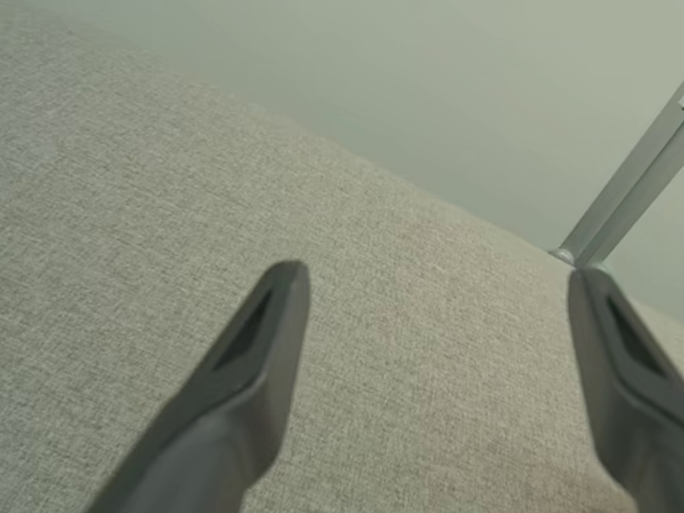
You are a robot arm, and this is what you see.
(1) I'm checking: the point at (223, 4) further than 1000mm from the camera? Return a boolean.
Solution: False
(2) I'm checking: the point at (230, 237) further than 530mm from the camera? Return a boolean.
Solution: False
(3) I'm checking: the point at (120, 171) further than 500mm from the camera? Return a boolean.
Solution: False
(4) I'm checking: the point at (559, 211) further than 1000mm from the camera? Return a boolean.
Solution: False
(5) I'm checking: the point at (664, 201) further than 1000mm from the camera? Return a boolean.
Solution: False
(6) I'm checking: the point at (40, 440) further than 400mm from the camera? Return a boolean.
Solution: False
